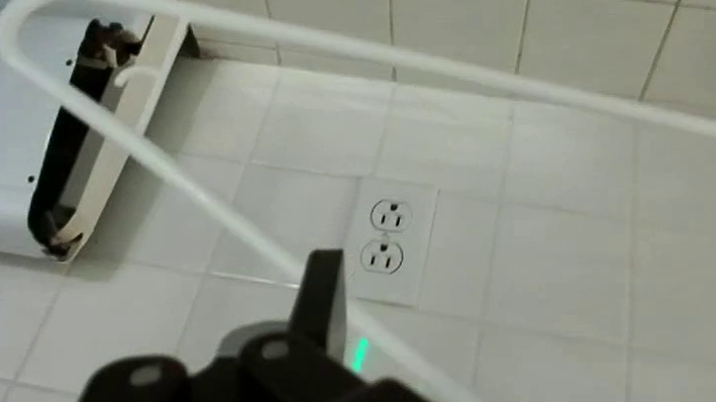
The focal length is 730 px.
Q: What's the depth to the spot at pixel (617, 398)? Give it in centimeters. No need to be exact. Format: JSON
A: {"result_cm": 53}
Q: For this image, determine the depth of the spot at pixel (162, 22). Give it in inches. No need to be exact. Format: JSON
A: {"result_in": 25}
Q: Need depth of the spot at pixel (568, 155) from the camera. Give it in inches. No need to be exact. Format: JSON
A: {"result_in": 25}
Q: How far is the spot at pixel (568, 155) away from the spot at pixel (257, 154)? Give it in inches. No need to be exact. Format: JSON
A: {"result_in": 11}
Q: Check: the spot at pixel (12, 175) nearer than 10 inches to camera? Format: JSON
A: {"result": false}
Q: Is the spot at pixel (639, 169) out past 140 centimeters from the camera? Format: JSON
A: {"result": false}
